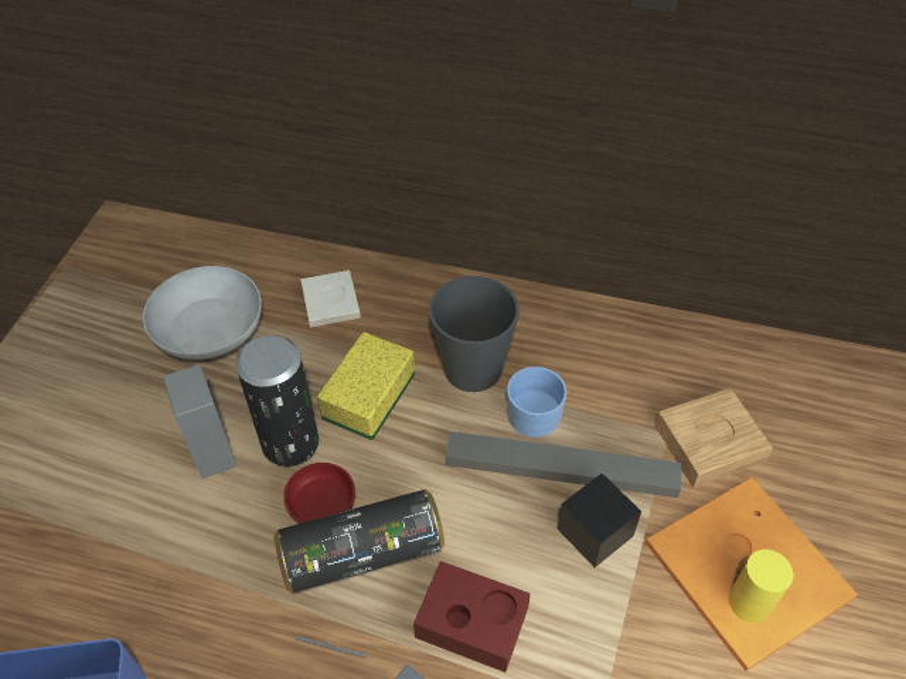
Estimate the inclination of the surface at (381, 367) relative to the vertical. 90 degrees
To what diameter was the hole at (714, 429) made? 36 millimeters
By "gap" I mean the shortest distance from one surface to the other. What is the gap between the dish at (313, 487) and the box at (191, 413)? 58 millimeters
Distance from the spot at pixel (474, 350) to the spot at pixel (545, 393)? 103 millimeters
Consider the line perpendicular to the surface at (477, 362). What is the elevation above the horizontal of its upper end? 8 degrees
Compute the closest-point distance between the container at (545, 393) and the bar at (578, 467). 15 millimeters
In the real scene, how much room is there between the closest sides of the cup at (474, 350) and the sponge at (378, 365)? 24 millimeters
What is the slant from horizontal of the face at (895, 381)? 0 degrees
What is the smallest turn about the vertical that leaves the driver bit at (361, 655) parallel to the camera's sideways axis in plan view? 15 degrees
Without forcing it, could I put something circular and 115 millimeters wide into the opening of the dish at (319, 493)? no
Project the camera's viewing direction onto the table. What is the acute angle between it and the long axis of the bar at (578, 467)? 80 degrees
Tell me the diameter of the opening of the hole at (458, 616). 19 millimeters
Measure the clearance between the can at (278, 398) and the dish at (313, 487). 13 millimeters
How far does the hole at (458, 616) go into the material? 15 millimeters
